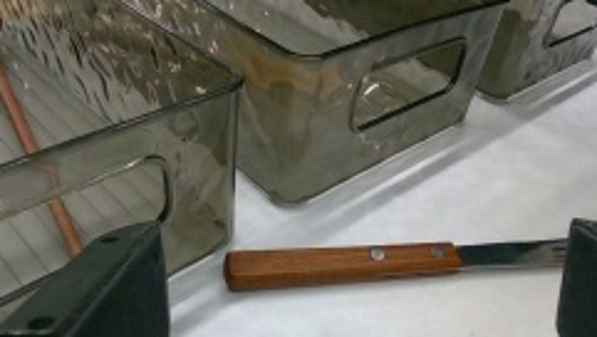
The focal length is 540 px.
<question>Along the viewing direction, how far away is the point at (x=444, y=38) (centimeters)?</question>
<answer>It's 26.3 cm away.</answer>
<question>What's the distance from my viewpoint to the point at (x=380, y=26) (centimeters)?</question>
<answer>Depth: 36.5 cm.</answer>
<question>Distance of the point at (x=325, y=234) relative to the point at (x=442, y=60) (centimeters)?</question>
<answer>Looks like 13.9 cm.</answer>
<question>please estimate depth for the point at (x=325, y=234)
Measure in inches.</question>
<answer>It's 9.5 in away.</answer>
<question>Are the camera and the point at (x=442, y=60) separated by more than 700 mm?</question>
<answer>no</answer>
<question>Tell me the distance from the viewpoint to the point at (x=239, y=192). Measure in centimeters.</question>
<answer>Approximately 25.9 cm.</answer>
